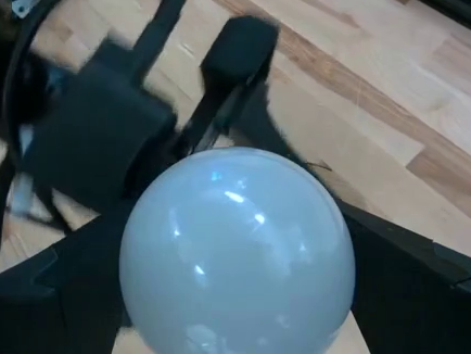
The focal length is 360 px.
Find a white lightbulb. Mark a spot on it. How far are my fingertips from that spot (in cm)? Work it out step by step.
Where the fingertips would meet: pixel (244, 218), depth: about 10.9 cm
White lightbulb: pixel (233, 247), depth: about 7.8 cm
Forward = object depth - fingertip depth = 7.8 - 10.9 = -3.1 cm
Right of the fingertips: about -0.5 cm
Down from the fingertips: about 0.1 cm
Straight-line distance = sqrt(forward^2 + right^2 + down^2) = sqrt((-3.1)^2 + (-0.5)^2 + 0.1^2) = 3.1 cm
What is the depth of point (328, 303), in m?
0.078
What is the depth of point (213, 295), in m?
0.076
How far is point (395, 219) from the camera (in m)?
0.336
